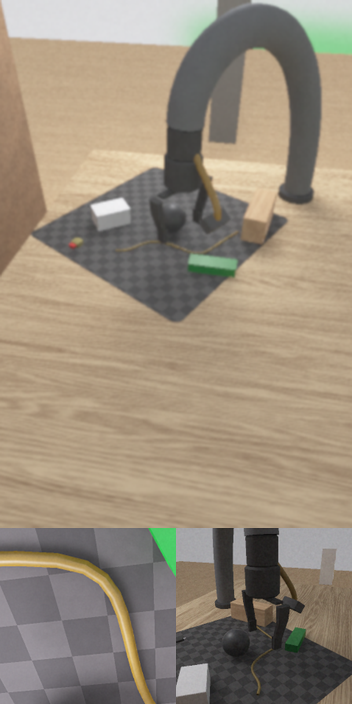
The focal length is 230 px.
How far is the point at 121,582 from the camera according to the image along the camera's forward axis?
102 millimetres

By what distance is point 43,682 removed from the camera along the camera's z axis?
0.135 meters

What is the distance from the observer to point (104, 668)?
0.414 feet

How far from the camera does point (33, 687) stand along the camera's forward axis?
5.42 inches

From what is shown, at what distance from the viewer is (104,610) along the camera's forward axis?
0.359ft

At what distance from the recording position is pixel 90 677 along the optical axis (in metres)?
0.130

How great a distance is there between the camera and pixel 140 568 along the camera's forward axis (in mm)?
98

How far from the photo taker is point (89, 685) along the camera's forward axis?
0.133 m
